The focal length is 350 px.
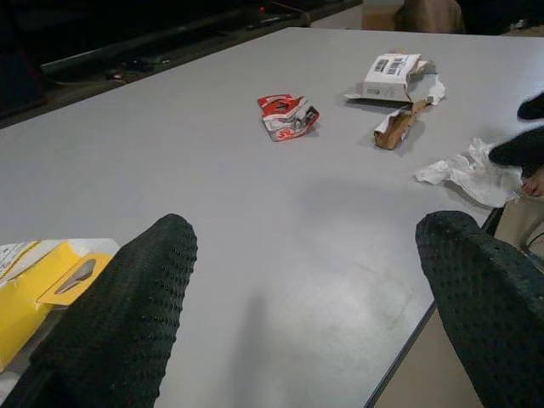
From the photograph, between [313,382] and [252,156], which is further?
[252,156]

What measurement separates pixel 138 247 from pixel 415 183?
293 mm

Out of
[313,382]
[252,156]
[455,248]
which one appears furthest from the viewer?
[252,156]

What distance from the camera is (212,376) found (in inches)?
7.72

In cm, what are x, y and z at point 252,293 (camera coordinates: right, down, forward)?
(-1.7, 6.1, 24.1)

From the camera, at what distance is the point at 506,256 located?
69mm

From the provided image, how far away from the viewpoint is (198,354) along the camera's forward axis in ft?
0.685

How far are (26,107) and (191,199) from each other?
911mm

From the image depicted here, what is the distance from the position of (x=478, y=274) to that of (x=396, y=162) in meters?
0.295

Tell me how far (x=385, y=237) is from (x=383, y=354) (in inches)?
3.81

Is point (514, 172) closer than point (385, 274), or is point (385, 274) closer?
point (385, 274)

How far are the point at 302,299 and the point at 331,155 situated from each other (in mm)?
193

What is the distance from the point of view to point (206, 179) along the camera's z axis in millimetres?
367

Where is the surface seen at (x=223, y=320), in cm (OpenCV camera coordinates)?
(-3.5, 7.5, 22.6)

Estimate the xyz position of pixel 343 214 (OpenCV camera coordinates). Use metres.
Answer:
(0.057, 0.008, 0.296)

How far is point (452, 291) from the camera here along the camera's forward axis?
0.265ft

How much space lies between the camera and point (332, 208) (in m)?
0.304

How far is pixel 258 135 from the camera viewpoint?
17.17 inches

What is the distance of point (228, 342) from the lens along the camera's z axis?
213 millimetres

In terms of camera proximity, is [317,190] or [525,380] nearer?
[525,380]

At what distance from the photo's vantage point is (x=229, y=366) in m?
0.200

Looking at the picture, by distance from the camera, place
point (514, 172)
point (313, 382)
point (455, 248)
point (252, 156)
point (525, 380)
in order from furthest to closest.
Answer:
point (252, 156) > point (514, 172) > point (313, 382) > point (455, 248) > point (525, 380)

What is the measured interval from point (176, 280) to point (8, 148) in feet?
1.882
